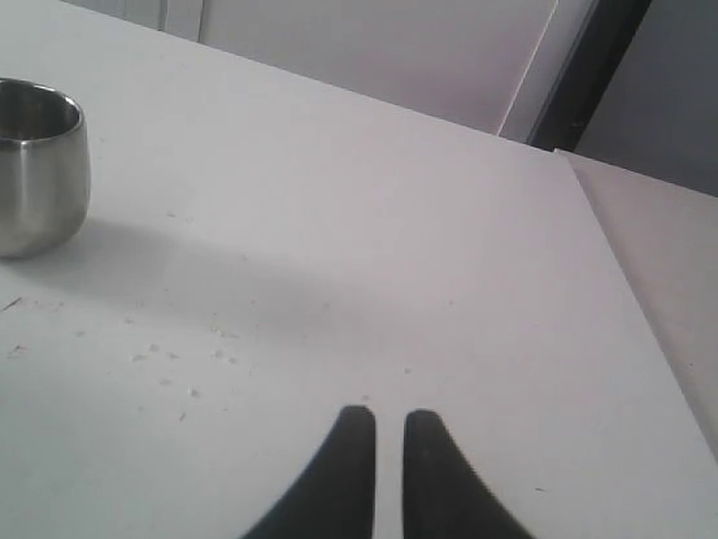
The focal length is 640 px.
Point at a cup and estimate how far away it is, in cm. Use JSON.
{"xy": [34, 161], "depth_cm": 31.9}
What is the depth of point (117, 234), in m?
0.417
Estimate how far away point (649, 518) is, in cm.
35.2
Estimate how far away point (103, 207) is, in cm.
43.7
